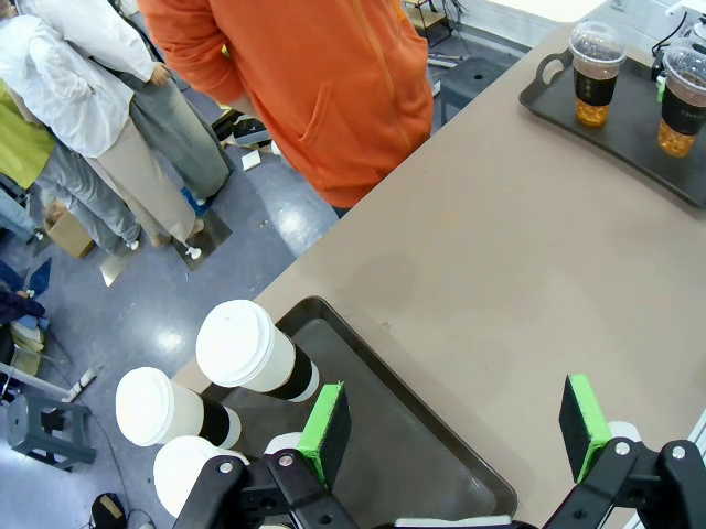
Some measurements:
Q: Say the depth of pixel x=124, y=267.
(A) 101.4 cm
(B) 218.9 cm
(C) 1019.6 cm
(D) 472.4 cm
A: B
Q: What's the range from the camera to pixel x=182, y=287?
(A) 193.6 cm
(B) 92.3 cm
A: A
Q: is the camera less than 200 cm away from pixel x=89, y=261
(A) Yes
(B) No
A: B
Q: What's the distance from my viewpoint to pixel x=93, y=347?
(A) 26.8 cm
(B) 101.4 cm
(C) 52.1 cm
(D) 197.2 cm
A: D
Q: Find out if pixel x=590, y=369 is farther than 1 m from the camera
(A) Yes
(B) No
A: B
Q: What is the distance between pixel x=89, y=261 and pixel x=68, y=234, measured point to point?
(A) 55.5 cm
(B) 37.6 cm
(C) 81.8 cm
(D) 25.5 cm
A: D
